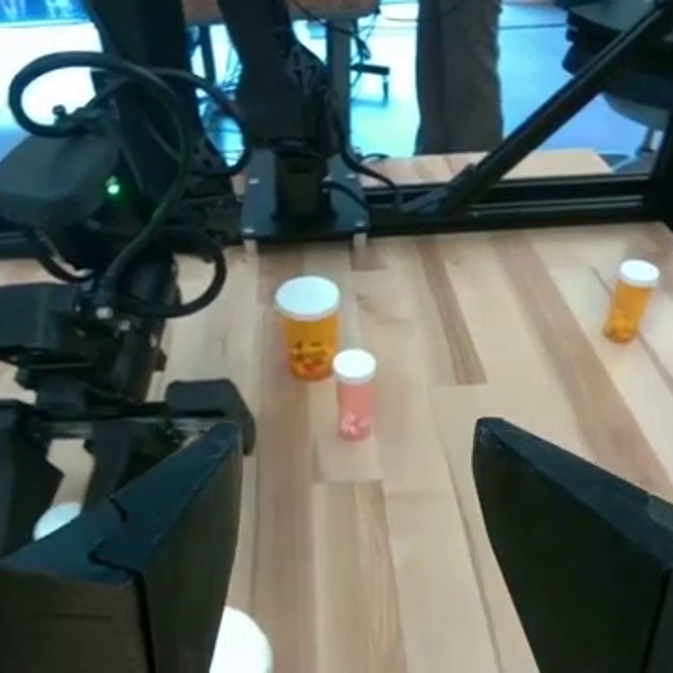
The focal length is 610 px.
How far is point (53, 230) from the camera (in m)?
0.294
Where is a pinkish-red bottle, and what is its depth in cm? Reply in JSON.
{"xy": [356, 365], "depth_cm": 37.6}
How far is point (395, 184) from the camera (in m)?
0.642
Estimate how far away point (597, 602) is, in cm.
6.8
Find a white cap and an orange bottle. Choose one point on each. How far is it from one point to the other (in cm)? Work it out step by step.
White cap: at (309, 296), depth ≈ 42.8 cm
Orange bottle: at (638, 279), depth ≈ 43.3 cm
Offset in the image plane ≈ 23.7 cm
Depth offset = 43.3 - 42.8 = 0.5 cm
Total distance = √(offset in the image plane² + depth offset²) = √(23.7² + 0.5²) = 23.7 cm
